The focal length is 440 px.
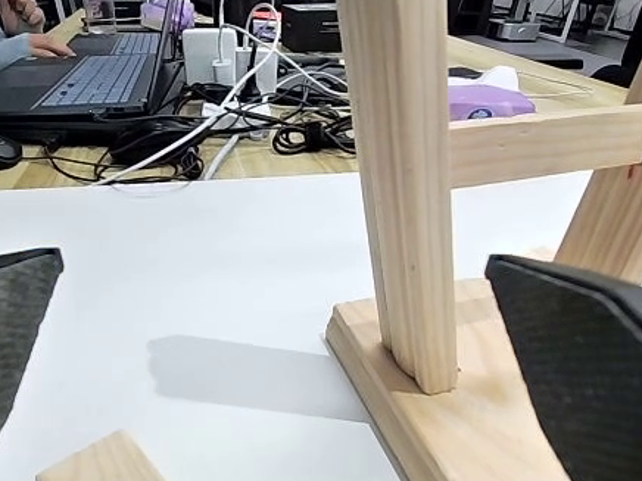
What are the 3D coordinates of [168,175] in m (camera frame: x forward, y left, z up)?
(0.478, 0.168, 0.072)

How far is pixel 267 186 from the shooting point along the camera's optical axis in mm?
467

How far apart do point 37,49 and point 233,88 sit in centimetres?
52.7

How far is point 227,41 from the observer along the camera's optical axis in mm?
655

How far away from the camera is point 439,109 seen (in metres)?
0.161

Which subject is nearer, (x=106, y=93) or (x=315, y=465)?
(x=315, y=465)

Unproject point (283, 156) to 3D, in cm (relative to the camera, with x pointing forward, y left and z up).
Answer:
(55.0, 4.7, 10.4)

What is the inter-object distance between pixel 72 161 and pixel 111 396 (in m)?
0.356

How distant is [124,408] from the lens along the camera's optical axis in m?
0.225

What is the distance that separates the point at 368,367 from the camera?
0.771 ft

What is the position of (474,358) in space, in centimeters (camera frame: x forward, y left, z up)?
(24.7, -8.2, -6.3)

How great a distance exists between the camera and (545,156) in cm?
19.5

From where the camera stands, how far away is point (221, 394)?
23.8cm

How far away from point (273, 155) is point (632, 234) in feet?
1.298

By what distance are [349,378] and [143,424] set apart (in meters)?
0.114

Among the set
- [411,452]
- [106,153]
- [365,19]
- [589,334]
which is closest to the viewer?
[589,334]

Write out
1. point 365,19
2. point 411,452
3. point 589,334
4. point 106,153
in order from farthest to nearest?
point 106,153
point 411,452
point 365,19
point 589,334

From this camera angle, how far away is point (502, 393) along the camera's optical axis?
22.7 centimetres

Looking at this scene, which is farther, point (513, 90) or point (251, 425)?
point (513, 90)

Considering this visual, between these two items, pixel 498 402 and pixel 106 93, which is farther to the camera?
pixel 106 93

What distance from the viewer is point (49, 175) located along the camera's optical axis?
46.1 centimetres

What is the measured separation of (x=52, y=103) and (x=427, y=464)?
588 millimetres

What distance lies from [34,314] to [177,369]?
7.19 inches
